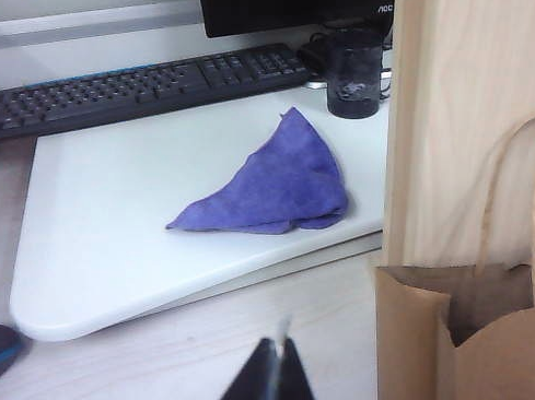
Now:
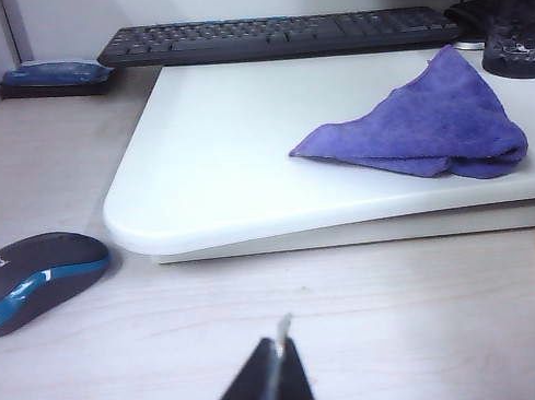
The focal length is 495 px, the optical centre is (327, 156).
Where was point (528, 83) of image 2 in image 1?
[362, 123]
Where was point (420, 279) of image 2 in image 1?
[280, 312]
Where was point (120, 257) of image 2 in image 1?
[30, 339]
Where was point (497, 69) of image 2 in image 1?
[338, 111]
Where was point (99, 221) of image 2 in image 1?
[3, 305]
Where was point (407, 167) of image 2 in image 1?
[261, 230]
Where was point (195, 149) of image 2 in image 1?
[82, 232]
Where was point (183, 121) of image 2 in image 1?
[67, 202]
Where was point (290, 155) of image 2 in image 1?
[167, 228]
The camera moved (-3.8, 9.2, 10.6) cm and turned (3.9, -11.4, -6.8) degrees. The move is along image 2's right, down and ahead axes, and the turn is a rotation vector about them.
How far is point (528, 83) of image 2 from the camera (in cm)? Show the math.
In image 1: (362, 123)
Lens distortion: small
Corrected for the turn = (362, 123) rotated by (-3.9, 11.4, 6.8) degrees = (465, 167)
Parallax in y = 167 - 83 = 84 px
Pixels from centre = 167 - 156 = 11 px
Depth = (focal length * move down - pixels from centre * move ahead) / parallax = (495 * 9.2 - 11 * 10.6) / 84 = (4554 - 116.6) / 84 = 4437.4 / 84 = 52.8 cm
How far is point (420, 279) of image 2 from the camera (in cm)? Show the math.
In image 1: (280, 312)
Lens distortion: small
Corrected for the turn = (280, 312) rotated by (-3.9, 11.4, 6.8) degrees = (358, 348)
Parallax in y = 348 - 279 = 69 px
Pixels from centre = 348 - 156 = 192 px
Depth = (focal length * move down - pixels from centre * move ahead) / parallax = (495 * 9.2 - 192 * 10.6) / 69 = (4554 - 2035.2) / 69 = 2518.8 / 69 = 36.5 cm
